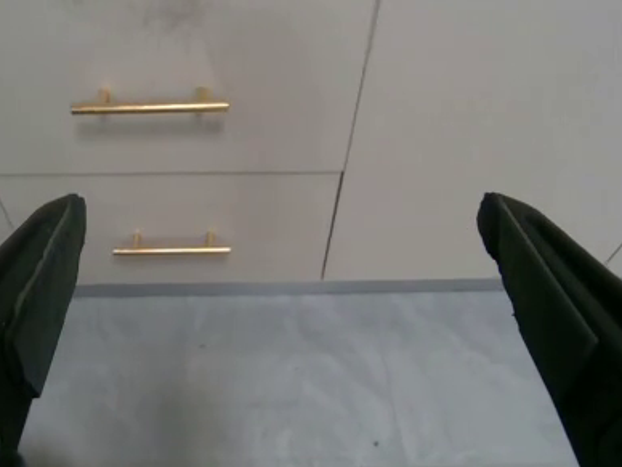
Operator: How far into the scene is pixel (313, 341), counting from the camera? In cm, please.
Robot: 76.6 centimetres
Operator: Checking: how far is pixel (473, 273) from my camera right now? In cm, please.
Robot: 82.0 centimetres
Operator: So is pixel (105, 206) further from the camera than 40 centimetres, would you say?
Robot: yes
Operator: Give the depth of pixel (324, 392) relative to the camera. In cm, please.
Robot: 72.3 centimetres
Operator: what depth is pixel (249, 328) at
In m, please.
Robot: 0.763 metres
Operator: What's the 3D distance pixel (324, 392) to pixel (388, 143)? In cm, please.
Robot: 35.1 centimetres
